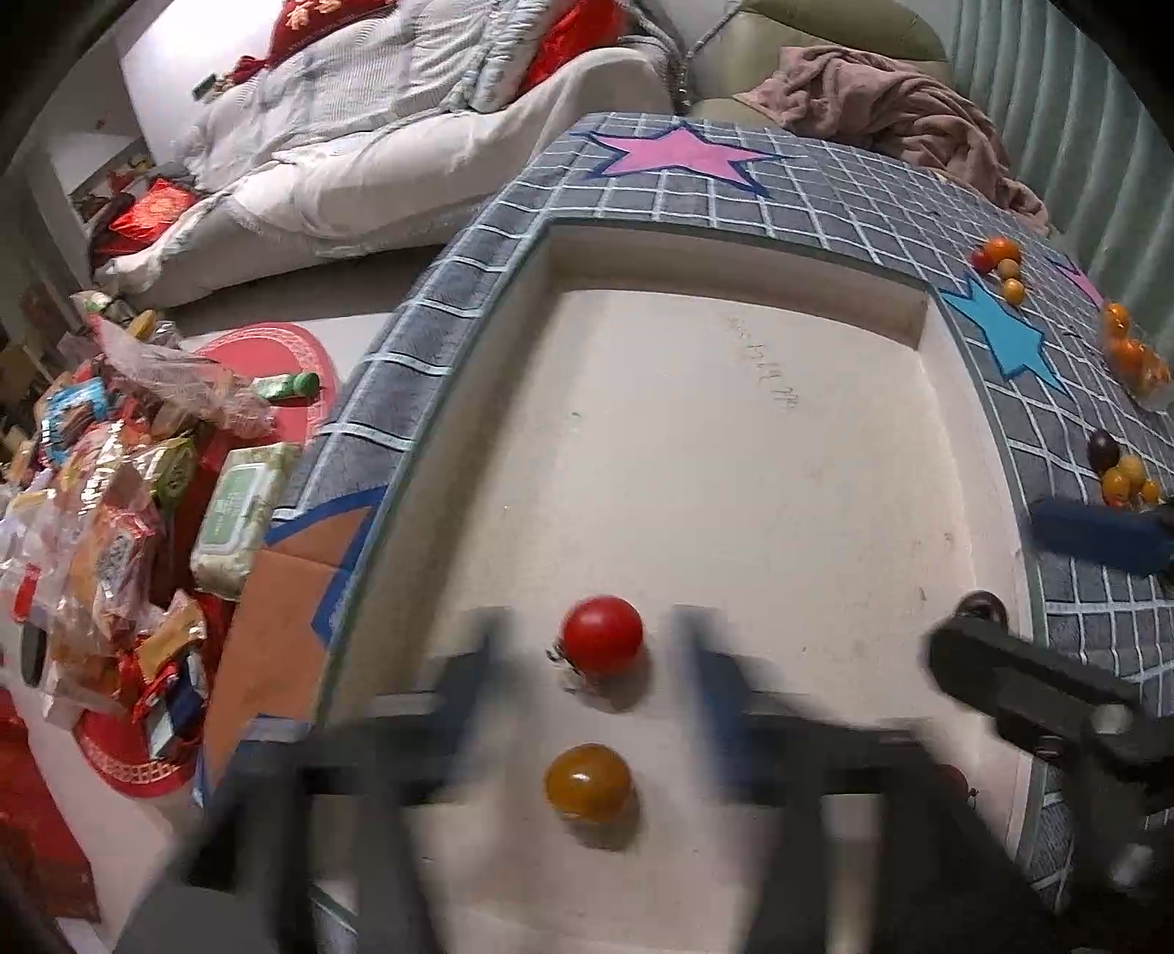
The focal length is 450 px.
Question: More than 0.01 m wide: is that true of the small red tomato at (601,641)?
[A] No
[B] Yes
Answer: B

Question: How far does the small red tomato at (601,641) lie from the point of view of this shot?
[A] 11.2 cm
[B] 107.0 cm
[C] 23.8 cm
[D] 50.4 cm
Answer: A

